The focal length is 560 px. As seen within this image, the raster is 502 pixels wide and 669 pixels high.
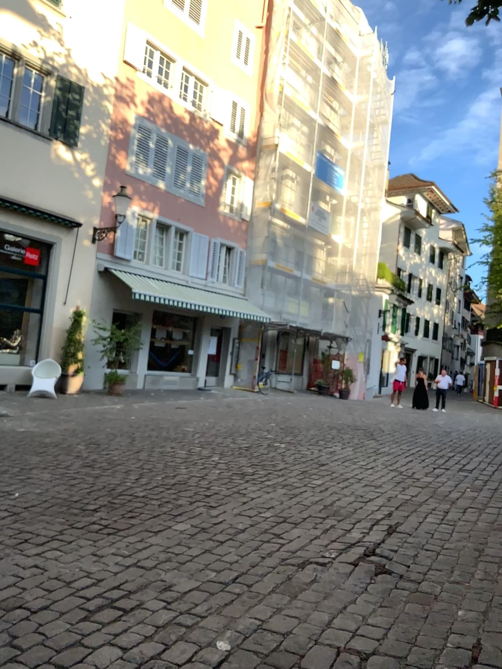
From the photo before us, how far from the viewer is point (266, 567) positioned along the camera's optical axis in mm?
3268

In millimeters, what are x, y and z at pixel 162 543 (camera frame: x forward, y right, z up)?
(3629, -569, -1402)

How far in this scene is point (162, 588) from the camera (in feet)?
9.68

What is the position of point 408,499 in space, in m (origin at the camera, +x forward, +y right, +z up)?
(4.85, 1.37, -1.49)

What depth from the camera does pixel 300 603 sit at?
2.81 meters

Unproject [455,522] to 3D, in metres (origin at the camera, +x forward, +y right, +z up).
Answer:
(4.23, 1.55, -1.48)

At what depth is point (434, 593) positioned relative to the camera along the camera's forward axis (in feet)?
9.77

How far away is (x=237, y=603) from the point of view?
2793 mm

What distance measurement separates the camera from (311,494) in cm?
497

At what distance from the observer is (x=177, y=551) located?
349 centimetres

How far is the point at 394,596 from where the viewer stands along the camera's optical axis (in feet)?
9.60

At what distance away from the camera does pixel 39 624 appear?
2.54 metres

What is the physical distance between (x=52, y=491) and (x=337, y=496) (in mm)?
2462

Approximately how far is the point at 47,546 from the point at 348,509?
90.3 inches
